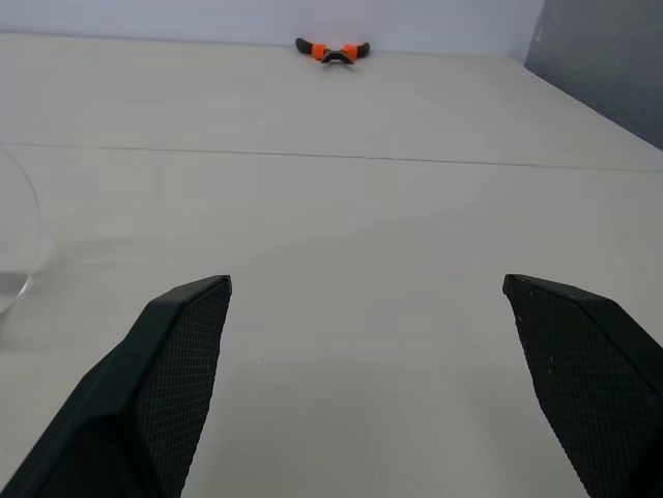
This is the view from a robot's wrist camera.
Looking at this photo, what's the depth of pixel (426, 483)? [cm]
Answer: 12.5 cm.
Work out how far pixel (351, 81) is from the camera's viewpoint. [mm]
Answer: 515 mm.
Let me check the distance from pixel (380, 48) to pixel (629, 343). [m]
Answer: 0.622 m.
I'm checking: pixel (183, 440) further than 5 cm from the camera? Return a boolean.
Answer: True
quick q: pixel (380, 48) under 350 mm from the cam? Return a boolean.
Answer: False
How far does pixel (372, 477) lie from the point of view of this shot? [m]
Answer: 0.126 m.
